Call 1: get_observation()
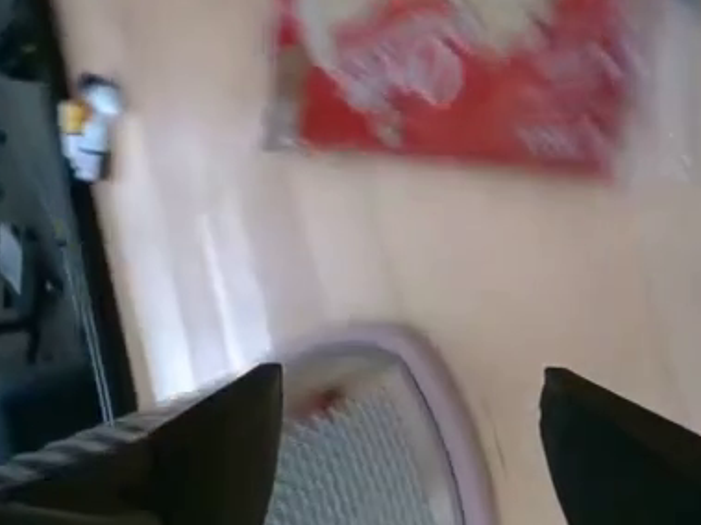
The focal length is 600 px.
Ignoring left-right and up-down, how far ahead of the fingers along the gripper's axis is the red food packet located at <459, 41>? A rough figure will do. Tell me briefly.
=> The red food packet located at <459, 41>: 124 millimeters.
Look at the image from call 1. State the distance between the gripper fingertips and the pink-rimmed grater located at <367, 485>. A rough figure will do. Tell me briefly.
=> Approximately 86 millimeters.
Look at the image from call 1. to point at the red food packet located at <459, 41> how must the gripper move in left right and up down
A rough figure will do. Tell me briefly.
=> About 26 millimeters to the right and 65 millimeters up.
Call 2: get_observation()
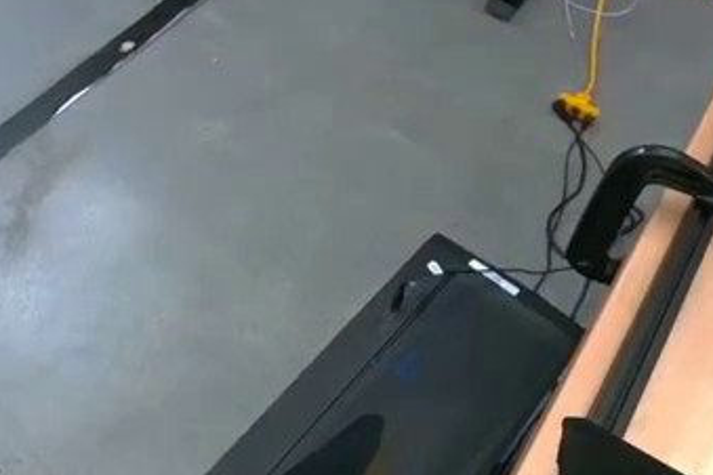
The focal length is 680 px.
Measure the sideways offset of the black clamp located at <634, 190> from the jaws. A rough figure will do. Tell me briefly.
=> Close to 145 millimeters to the right.
